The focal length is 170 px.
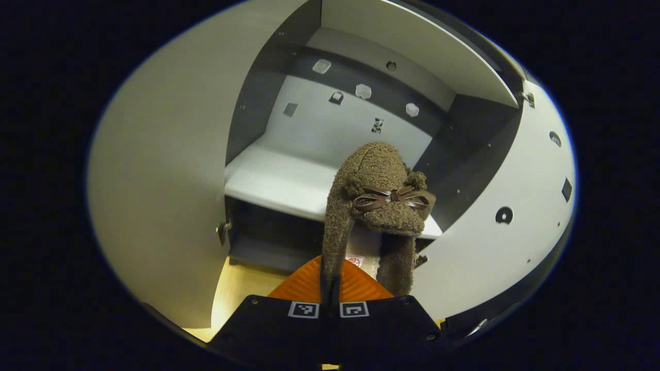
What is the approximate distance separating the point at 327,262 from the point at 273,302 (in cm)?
5.9

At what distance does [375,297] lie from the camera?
0.238 ft

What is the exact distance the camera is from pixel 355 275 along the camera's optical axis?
0.099 meters

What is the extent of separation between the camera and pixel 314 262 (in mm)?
119

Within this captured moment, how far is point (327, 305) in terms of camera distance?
6.6 centimetres

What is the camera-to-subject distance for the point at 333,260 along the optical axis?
0.361 ft

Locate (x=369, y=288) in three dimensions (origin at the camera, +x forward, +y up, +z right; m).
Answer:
(0.082, -0.071, 0.025)

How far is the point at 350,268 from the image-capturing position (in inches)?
4.30

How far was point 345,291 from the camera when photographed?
8.0cm

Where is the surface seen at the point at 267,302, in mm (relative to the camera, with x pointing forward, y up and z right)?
(56, -62, -30)

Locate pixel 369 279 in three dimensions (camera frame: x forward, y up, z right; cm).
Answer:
(9.4, -7.1, 2.7)

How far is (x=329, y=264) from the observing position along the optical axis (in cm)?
10.8

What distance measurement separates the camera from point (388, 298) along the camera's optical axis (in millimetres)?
63
